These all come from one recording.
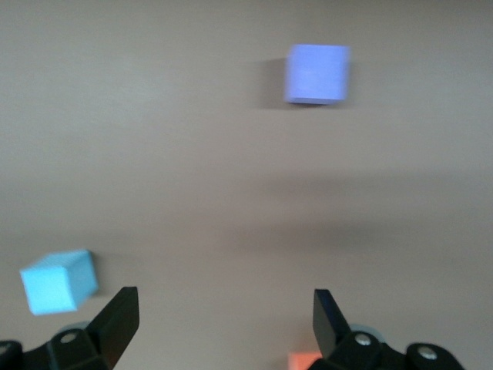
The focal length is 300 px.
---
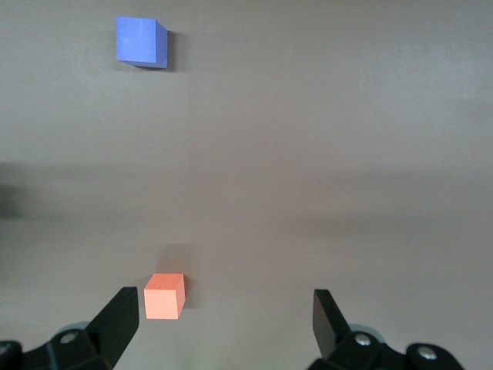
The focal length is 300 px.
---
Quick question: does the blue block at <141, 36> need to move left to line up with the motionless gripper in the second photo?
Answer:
No
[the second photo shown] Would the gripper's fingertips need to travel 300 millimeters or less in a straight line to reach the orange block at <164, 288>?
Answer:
No
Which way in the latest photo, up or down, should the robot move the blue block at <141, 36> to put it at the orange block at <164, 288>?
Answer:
Down
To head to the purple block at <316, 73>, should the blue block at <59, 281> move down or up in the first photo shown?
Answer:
Up
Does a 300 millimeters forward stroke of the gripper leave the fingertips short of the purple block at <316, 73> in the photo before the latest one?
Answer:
No
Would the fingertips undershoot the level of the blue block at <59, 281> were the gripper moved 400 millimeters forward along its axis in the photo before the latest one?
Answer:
No
